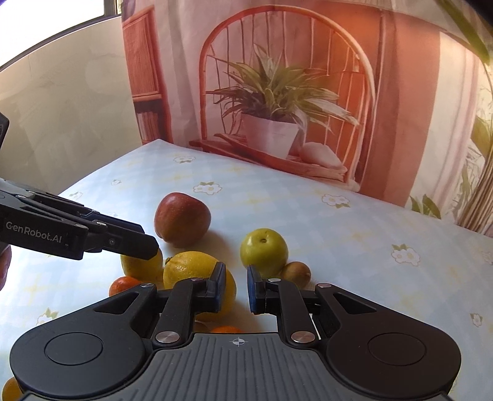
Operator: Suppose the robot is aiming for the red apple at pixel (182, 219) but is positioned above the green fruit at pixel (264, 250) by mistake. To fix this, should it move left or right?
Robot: Left.
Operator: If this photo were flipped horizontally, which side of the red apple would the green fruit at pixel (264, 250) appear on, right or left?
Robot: Left.
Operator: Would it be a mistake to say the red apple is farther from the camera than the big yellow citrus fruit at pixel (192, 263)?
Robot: No.
